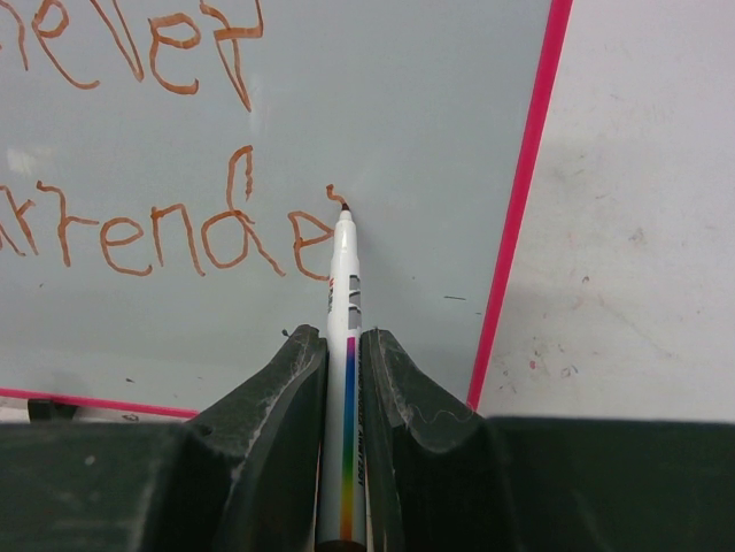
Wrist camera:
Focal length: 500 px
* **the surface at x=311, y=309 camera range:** 23.2 cm
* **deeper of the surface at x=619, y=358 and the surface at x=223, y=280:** The surface at x=619, y=358
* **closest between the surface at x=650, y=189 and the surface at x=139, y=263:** The surface at x=139, y=263
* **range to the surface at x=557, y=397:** 30.1 cm
